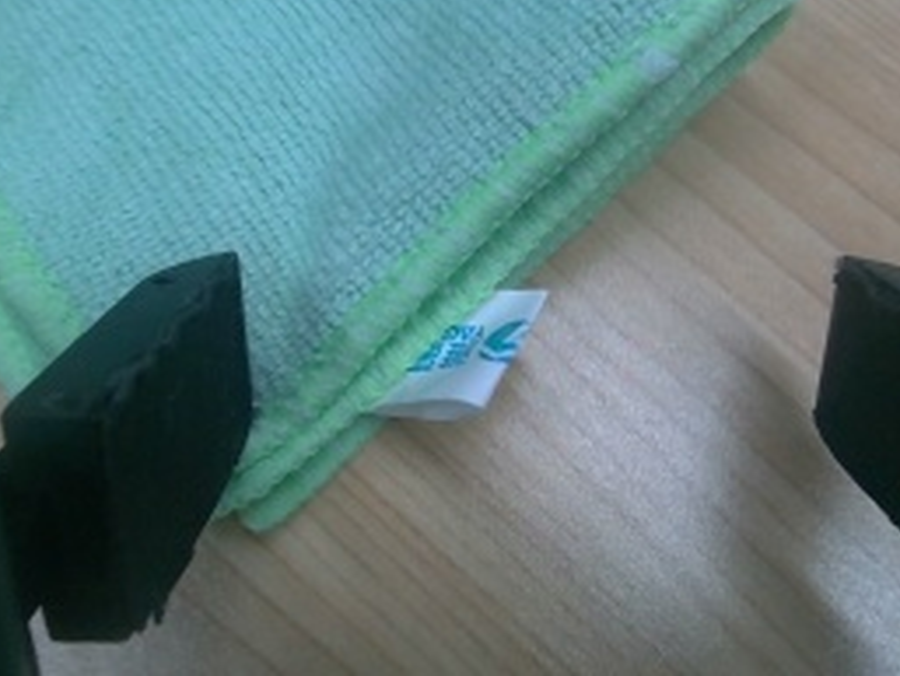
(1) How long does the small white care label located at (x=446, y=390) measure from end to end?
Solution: Maybe 2.1 centimetres.
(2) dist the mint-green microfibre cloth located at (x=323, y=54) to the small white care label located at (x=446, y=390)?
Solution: Somewhere around 5.3 centimetres.
